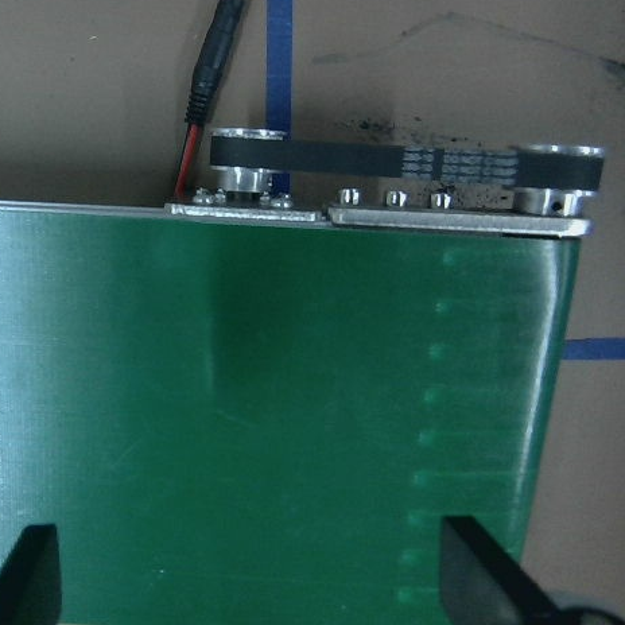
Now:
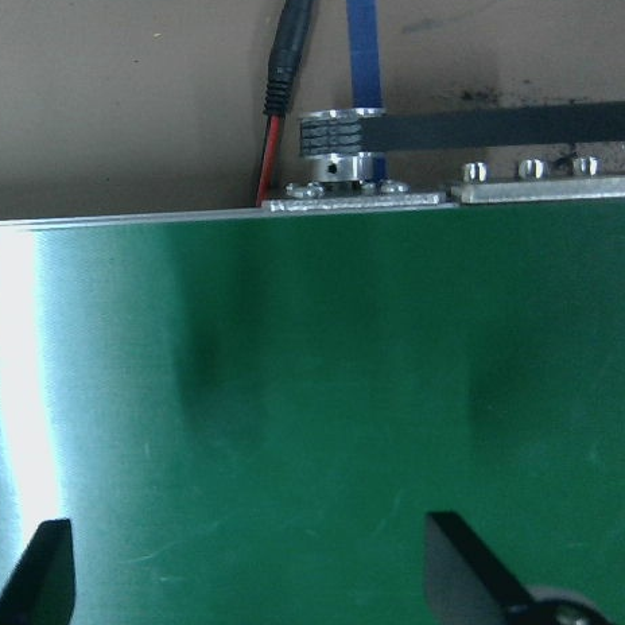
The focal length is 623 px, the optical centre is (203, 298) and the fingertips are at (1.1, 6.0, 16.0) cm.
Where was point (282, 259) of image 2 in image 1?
[178, 256]
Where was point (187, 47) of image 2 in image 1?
[120, 52]
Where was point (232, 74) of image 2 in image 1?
[159, 81]
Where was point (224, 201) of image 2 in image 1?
[143, 196]
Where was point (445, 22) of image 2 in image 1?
[350, 58]
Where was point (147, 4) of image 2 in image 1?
[86, 8]
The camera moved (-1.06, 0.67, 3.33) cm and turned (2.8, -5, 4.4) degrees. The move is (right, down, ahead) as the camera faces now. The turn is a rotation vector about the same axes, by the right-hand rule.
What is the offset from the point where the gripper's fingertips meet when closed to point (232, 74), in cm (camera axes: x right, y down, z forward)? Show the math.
Same point in image 1: (159, 81)
Lens distortion: small
Corrected for the turn = (159, 81) rotated by (-2.8, 5, -4.4) degrees = (199, 117)
Parallax in y = 117 - 74 = 43 px
Pixels from centre = 117 - 298 = -181 px
Depth = (focal length * move down - pixels from centre * move ahead) / parallax = (623 * 0.67 - (-181) * 3.33) / 43 = (417.41 - (-602.73)) / 43 = 1020.14 / 43 = 23.7 cm
Right of the camera = (x - centre x) * depth / focal length = (232 - 203) * 23.7 / 623 = 1.1 cm
Down from the camera = (y - centre y) * depth / focal length = (74 - 298) * 23.7 / 623 = -8.5 cm
From the fingertips = (right, down, depth) - fingertips = (1.1, -8.5, 23.7) - (1.1, 6.0, 16.0) = (0.0, -14.5, 7.7) cm
Would closing now pinch that exact spot? no
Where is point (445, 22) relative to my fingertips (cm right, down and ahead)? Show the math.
Same point in image 1: (350, 58)
Lens distortion: small
Corrected for the turn = (350, 58) rotated by (-2.8, 5, -4.4) degrees = (387, 75)
Parallax in x = 387 - 445 = -58 px
Pixels from centre = 387 - 203 = 184 px
Depth = (focal length * move right - pixels from centre * move ahead) / parallax = (623 * (-1.06) - 184 * 3.33) / (-58) = (-660.38 - 612.72) / (-58) = -1273.1 / (-58) = 21.9 cm
Right of the camera = (x - centre x) * depth / focal length = (445 - 203) * 21.9 / 623 = 8.5 cm
Down from the camera = (y - centre y) * depth / focal length = (22 - 298) * 21.9 / 623 = -9.7 cm
From the fingertips = (right, down, depth) - fingertips = (8.5, -9.7, 21.9) - (1.1, 6.0, 16.0) = (7.4, -15.7, 5.9) cm
Would closing now pinch that exact spot? no
